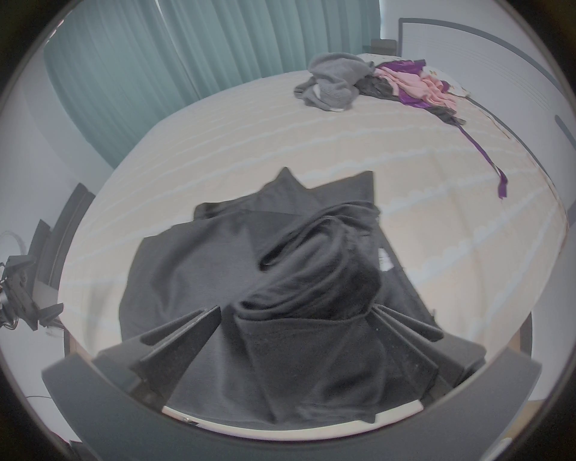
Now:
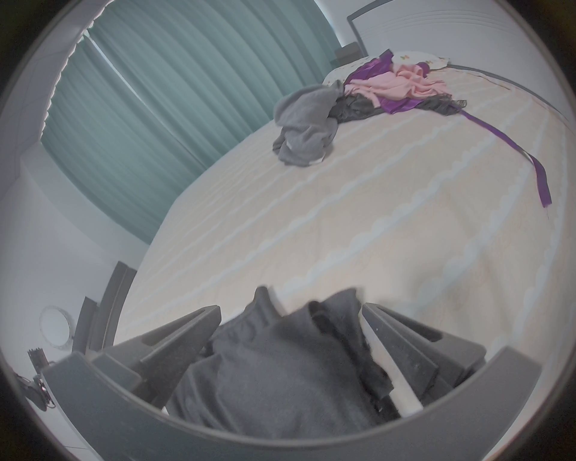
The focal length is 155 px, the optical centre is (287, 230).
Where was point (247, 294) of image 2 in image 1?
[263, 179]
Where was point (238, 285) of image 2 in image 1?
[252, 174]
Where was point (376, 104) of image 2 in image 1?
[395, 93]
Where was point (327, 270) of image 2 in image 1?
[344, 169]
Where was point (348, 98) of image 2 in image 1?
[374, 79]
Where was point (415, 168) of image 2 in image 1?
[414, 137]
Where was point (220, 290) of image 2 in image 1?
[227, 178]
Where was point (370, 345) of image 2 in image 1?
[380, 217]
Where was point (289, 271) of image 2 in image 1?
[310, 165]
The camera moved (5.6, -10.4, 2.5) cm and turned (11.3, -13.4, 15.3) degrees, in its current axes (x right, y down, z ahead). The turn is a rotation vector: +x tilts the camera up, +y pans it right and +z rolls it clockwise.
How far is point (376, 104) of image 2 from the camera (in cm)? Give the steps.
Match in image 1: (395, 93)
Lens distortion: too large to triangulate
Depth ≈ 27.7 cm
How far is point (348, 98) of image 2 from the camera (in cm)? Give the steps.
Match in image 1: (374, 79)
Lens distortion: too large to triangulate
Depth ≈ 31.3 cm
